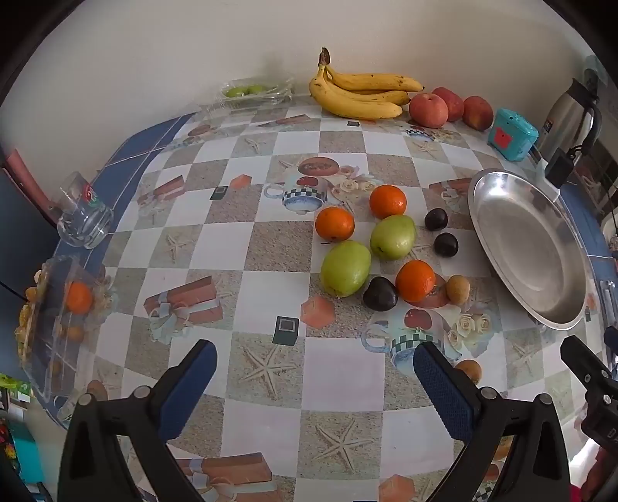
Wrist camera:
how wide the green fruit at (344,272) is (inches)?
1.5
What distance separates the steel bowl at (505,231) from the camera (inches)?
9.2
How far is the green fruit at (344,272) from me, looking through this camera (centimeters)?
18.5
